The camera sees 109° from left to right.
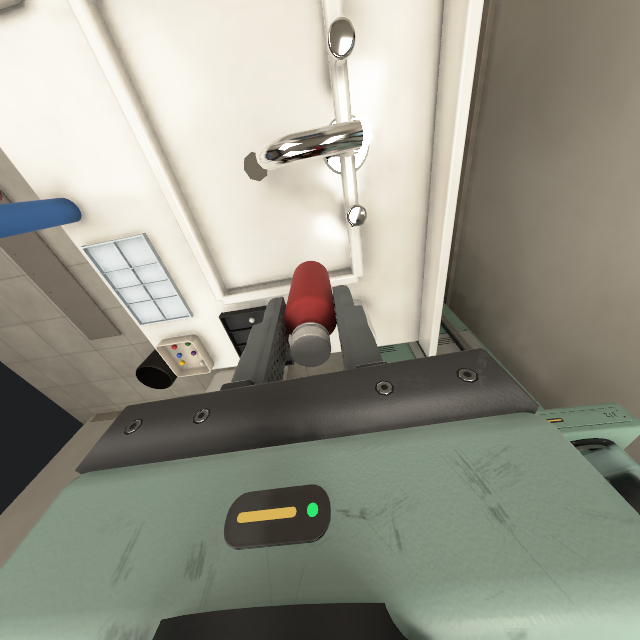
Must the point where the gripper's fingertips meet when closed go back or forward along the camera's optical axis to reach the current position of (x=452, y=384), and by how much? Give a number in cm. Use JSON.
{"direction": "back", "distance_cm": 9.7}

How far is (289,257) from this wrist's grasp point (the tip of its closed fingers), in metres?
0.273

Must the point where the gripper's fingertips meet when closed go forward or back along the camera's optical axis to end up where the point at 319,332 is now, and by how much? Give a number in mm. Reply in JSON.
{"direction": "back", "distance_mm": 46}

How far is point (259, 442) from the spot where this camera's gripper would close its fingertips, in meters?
0.107

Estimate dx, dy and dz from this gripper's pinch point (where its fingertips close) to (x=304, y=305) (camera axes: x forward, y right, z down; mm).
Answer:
(-28, -2, 3)

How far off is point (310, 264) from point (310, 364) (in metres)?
0.098

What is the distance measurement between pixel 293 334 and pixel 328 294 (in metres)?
0.039

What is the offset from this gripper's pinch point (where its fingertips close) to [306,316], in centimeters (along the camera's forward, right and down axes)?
(-3.0, -0.1, 0.9)

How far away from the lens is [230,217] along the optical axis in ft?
1.196

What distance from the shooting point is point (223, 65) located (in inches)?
10.69

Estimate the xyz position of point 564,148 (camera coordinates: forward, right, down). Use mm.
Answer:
(610, 660, -463)

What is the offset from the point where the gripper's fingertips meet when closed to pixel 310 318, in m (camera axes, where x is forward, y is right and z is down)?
(-0.031, 0.001, 0.010)

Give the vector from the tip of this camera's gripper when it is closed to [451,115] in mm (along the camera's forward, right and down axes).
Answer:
(118, 163, -234)

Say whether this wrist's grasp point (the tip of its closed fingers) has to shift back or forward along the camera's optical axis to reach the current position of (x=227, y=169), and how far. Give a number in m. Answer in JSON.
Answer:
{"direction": "forward", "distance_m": 0.177}

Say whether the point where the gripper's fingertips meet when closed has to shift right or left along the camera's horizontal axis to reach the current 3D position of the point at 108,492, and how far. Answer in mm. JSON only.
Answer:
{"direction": "left", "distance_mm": 40}

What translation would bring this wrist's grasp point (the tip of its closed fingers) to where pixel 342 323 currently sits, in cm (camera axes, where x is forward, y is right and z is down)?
(-4.3, 1.7, 1.2)

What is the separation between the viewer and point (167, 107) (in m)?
0.292

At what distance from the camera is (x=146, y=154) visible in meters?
0.300

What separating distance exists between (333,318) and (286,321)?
0.089ft

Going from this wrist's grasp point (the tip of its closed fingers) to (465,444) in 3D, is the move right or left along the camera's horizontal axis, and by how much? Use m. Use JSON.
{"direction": "right", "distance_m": 0.034}
